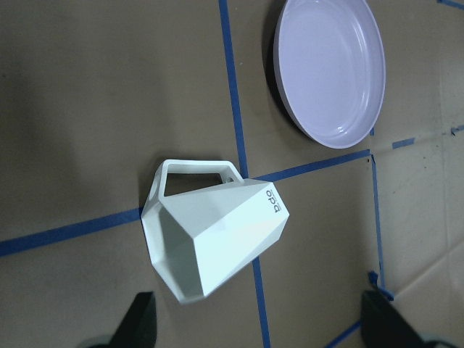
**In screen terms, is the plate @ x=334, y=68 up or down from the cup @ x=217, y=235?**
up

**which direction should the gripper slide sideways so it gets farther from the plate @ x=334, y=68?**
left

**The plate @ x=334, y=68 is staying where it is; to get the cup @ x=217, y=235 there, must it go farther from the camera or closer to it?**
farther

